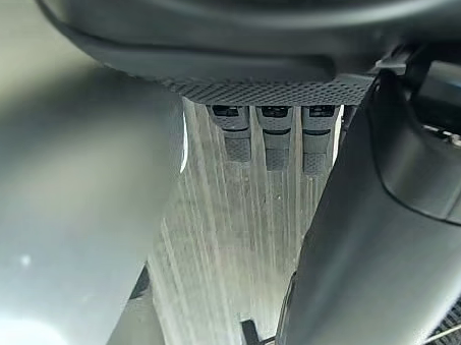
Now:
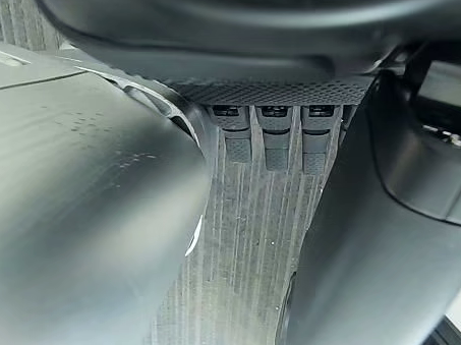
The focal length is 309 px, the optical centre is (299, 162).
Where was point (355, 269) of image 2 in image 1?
on the gripper
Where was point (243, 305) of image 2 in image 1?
[261, 262]
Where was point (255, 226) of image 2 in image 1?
[259, 184]
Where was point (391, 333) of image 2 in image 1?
on the gripper
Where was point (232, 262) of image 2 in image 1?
[243, 222]
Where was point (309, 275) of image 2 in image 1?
on the gripper
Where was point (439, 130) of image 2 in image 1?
on the gripper
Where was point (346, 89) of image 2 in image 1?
on the gripper
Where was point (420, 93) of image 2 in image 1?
on the gripper
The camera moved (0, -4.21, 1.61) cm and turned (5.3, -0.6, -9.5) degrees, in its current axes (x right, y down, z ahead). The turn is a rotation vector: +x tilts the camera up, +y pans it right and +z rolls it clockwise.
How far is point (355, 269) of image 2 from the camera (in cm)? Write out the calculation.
Same point in image 1: it moves with the camera, so can't triangulate
Estimated depth ≈ 6.3 cm
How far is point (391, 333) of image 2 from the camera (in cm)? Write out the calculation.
Same point in image 1: it moves with the camera, so can't triangulate
Estimated depth ≈ 7.1 cm
